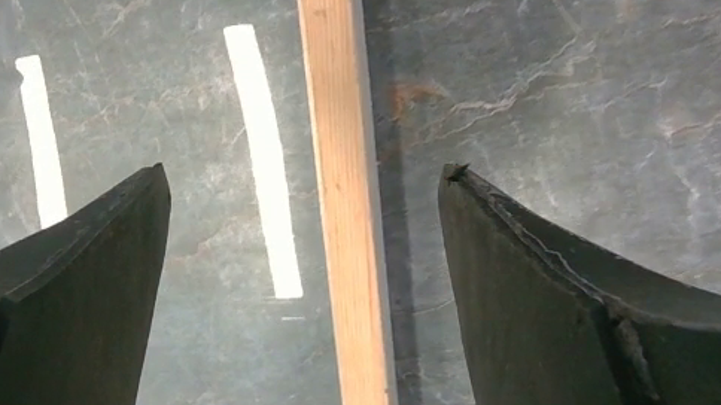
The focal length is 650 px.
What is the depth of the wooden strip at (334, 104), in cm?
20.2
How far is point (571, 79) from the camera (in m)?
0.20
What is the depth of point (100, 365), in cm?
10.0
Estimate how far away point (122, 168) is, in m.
0.24
